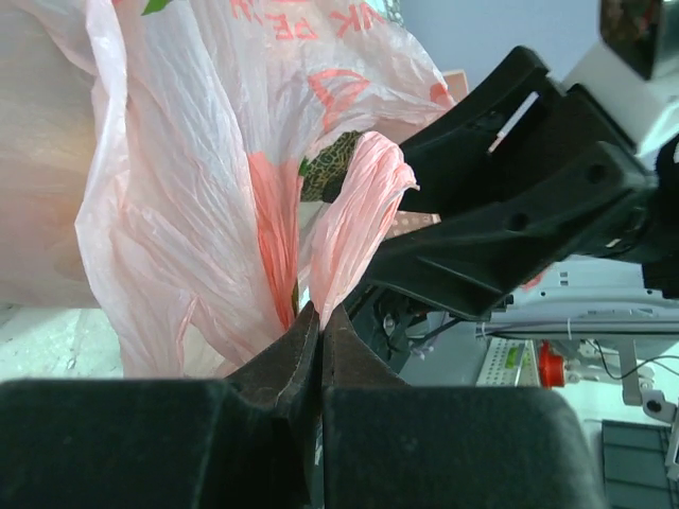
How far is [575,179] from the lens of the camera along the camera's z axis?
159mm

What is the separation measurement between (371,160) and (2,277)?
0.21m

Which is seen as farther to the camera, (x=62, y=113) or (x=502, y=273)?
(x=62, y=113)

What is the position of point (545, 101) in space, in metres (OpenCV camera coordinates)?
(0.096, -0.075, 0.195)

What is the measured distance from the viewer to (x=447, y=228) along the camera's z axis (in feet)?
0.59

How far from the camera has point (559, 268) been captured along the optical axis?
495 mm

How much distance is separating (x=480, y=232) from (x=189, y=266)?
0.12 metres

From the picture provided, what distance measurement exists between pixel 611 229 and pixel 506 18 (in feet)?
1.98

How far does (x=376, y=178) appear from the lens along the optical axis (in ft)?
0.40

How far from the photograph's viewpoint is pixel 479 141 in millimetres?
214

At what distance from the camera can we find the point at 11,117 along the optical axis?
225mm

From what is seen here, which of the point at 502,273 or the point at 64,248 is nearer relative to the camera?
the point at 502,273

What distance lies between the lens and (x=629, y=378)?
2.695ft

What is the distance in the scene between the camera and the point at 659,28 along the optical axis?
0.15 metres

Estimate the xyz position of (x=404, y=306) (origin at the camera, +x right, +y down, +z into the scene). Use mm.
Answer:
(89, 68, 593)

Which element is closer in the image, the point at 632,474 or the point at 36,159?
the point at 36,159

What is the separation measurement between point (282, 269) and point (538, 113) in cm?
14.5

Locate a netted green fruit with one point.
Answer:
(331, 169)
